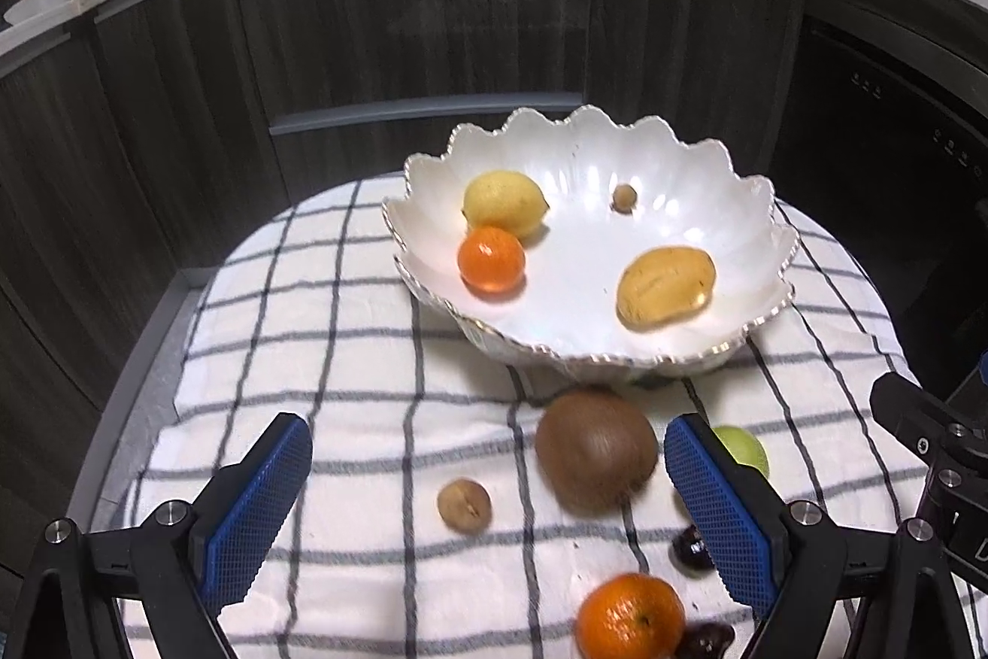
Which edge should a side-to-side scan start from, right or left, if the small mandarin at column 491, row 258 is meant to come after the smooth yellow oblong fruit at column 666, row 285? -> right
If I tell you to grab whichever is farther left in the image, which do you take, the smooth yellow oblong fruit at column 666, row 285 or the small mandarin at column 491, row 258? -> the small mandarin
